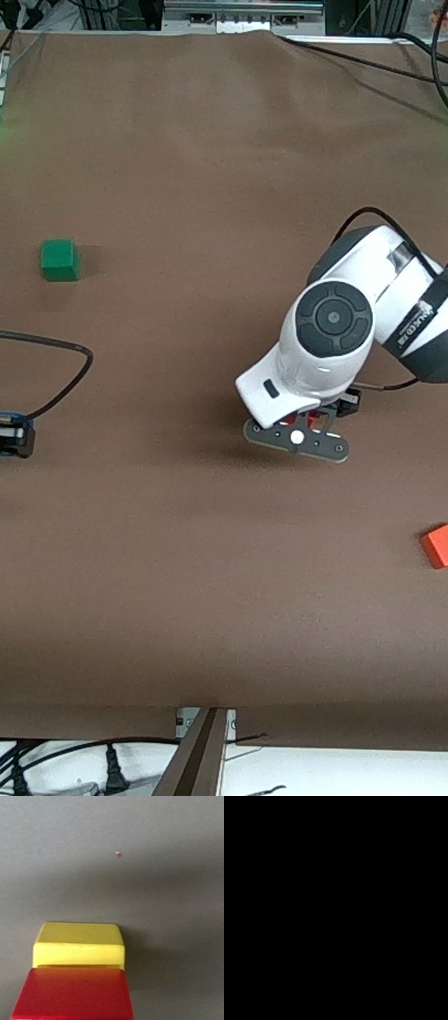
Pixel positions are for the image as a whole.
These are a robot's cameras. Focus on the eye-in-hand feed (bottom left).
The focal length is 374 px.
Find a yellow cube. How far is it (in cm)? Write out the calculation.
Position in the image: (80, 945)
Edges: (34, 944), (124, 946)
Span in the image = √((124 - 34)² + (946 - 944)²) = 90 px
Real span ≈ 4.8 cm
Distance from the camera = focal length · real span / span in the image = 374 · 4.8 / 90 = 19.9 cm
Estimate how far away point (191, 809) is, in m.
0.227
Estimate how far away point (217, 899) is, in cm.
24.1
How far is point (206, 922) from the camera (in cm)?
24.4
